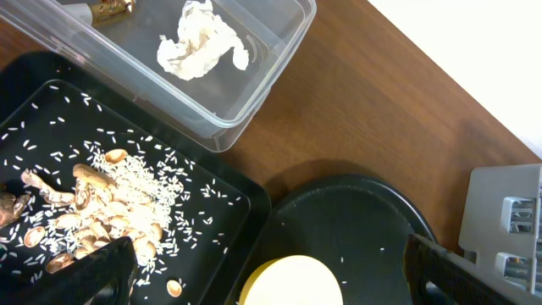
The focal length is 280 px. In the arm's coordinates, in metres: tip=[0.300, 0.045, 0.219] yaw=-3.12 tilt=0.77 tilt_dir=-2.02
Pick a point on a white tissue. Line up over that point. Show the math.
White tissue: at (189, 58)
Spot straight below the gripper: (186, 224)
Gap right in the picture ~ -0.015 m
Gap up in the picture ~ 0.174 m
Picture right, in the arm's axes = (cos(yaw), sin(yaw)) = (cos(-3.12), sin(-3.12)) = (-1.000, -0.022)
Picture up, in the arm's axes = (-sin(yaw), cos(yaw)) = (0.022, -1.000)
Move = gap right * picture right + gap up * picture up = -0.015 * (-1.000, -0.022) + 0.174 * (0.022, -1.000) = (0.019, -0.174) m
Goal = tip + move = (0.300, 0.045) + (0.019, -0.174) = (0.319, -0.129) m
Distance to move = sqrt(0.019**2 + (-0.174)**2) = 0.175 m
Lined up already (within 0.02 m)? 0.175 >= 0.02, so no
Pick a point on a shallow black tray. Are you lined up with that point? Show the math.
Shallow black tray: at (207, 268)
Spot straight below the gripper: (186, 224)
Gap right in the picture ~ 0.026 m
Gap up in the picture ~ -0.047 m
Picture right, in the arm's axes = (cos(yaw), sin(yaw)) = (cos(-3.12), sin(-3.12)) = (-1.000, -0.022)
Picture up, in the arm's axes = (-sin(yaw), cos(yaw)) = (0.022, -1.000)
Move = gap right * picture right + gap up * picture up = 0.026 * (-1.000, -0.022) + (-0.047) * (0.022, -1.000) = (-0.027, 0.046) m
Goal = tip + move = (0.300, 0.045) + (-0.027, 0.046) = (0.273, 0.091) m
Distance to move = sqrt((-0.027)**2 + 0.046**2) = 0.053 m
Lined up (within 0.02 m)? 0.053 >= 0.02, so no
